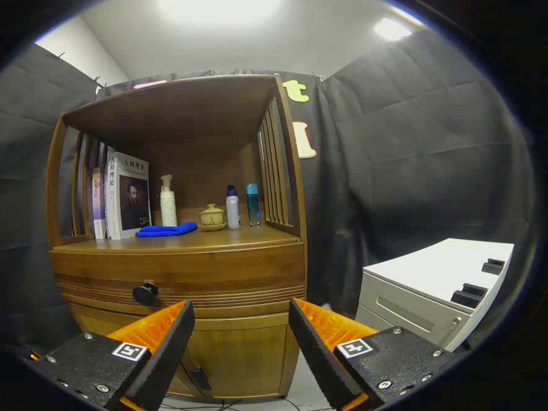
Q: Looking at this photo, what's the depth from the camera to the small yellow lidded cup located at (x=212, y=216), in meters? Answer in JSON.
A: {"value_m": 0.52}
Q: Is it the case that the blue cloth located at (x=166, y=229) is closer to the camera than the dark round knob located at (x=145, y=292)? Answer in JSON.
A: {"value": false}
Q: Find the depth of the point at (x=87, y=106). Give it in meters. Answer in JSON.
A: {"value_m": 0.25}
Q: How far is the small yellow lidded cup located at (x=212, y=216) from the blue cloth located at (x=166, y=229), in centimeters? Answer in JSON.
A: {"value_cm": 13}
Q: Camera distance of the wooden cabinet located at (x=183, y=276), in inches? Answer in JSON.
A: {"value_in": 11}
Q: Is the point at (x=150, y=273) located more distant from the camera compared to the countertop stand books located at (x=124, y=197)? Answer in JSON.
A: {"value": false}
